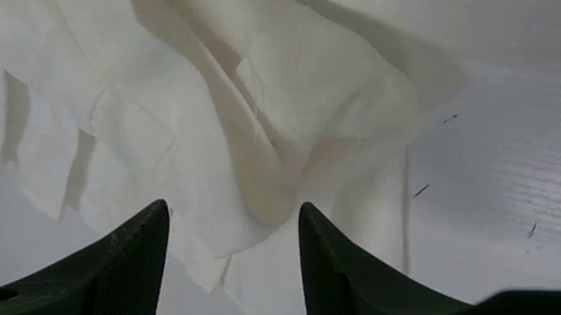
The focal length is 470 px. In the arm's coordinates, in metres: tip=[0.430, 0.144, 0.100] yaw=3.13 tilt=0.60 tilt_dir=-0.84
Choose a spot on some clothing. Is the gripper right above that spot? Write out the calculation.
Clothing: at (252, 107)
Going straight down, the gripper lands at: (270, 171)
Error right in the image ≈ -0.011 m
Error up in the image ≈ 0.021 m
Image right, in the arm's axes = (cos(yaw), sin(yaw)) = (cos(3.13), sin(3.13)) = (-1.000, 0.012)
Image up, in the arm's axes = (-sin(yaw), cos(yaw)) = (-0.012, -1.000)
Move = error right × image right + error up × image up = -0.011 × (-1.000, 0.012) + 0.021 × (-0.012, -1.000) = (0.011, -0.021) m
New position = tip + move = (0.430, 0.144) + (0.011, -0.021) = (0.441, 0.123) m
Distance to move = √(0.011² + (-0.021)²) = 0.024 m
Lined up (within 0.02 m)? 0.024 ≥ 0.02, so no
